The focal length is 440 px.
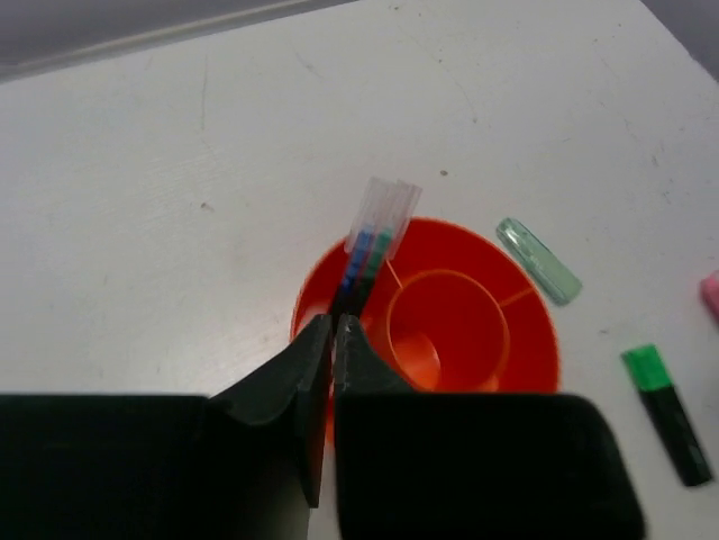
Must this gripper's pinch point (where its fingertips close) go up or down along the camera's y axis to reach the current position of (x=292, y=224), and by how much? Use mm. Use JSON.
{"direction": "up", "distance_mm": 56}

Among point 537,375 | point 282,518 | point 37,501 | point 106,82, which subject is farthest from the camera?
point 106,82

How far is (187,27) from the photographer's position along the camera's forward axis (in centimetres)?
40.5

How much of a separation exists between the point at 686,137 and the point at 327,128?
1.257 feet

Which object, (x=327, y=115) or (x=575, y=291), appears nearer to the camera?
(x=575, y=291)

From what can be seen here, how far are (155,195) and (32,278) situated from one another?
3.98 inches

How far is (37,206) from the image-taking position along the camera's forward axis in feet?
1.04

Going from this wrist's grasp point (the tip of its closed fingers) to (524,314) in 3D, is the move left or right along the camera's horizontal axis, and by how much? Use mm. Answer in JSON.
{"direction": "right", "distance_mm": 105}

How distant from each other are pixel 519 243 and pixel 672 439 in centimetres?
18.5

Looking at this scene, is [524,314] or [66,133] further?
[66,133]

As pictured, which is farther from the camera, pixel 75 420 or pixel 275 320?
pixel 275 320

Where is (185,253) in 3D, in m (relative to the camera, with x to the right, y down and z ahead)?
(-0.122, -0.015, 0.325)

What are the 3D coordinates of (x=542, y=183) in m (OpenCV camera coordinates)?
(0.176, -0.083, 0.405)

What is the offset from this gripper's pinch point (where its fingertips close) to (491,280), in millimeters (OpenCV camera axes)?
(90, -13, 115)

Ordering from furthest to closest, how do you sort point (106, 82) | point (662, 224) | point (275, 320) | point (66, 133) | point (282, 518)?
point (662, 224) > point (106, 82) > point (66, 133) > point (275, 320) > point (282, 518)

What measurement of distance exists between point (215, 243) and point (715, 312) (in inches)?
17.00

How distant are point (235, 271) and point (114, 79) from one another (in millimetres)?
203

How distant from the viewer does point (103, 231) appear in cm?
32.0

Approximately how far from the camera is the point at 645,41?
508 millimetres

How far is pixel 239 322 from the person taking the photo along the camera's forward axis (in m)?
0.31

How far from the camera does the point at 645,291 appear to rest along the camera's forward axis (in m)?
0.38

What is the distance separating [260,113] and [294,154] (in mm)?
51

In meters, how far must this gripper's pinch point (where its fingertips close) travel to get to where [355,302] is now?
0.07

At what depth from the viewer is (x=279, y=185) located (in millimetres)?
359

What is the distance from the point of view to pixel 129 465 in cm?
3.2

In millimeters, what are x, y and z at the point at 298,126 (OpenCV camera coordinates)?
(-46, -128, 383)

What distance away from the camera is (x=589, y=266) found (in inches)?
15.01
